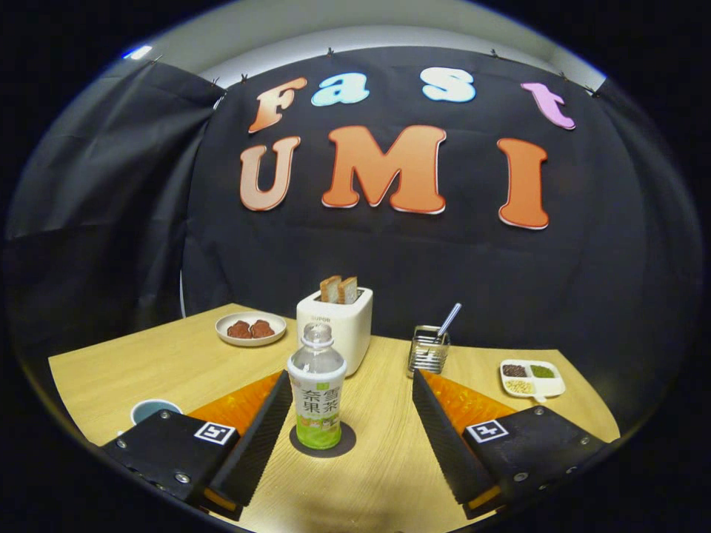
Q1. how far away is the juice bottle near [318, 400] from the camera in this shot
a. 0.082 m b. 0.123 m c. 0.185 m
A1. c

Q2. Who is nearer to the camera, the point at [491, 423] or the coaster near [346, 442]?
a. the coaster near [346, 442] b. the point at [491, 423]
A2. b

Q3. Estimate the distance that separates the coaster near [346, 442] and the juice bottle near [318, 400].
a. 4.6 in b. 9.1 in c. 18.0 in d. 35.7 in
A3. a

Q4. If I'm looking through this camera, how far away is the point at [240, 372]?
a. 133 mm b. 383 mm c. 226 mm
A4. b

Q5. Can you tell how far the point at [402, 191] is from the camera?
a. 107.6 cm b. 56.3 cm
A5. b

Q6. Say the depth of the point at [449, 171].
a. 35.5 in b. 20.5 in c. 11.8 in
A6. b

